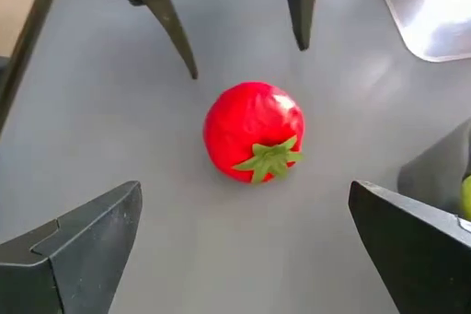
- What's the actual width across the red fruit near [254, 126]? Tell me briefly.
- roughly 64 millimeters
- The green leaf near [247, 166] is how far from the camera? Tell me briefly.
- Somewhere near 192 millimeters.
